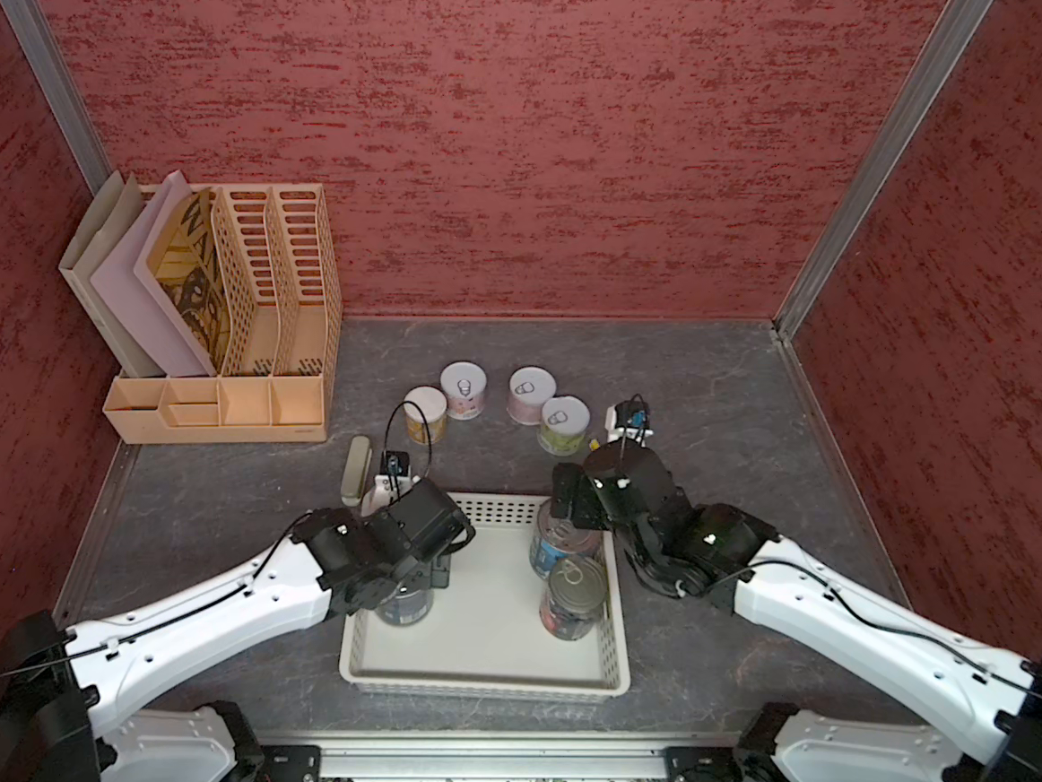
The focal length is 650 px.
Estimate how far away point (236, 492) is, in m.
1.000
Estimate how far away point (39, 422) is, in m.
0.898
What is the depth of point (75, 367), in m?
0.974
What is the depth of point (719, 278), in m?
1.196
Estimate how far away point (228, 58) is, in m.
0.888
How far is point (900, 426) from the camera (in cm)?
96.8
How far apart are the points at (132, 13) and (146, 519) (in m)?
0.700
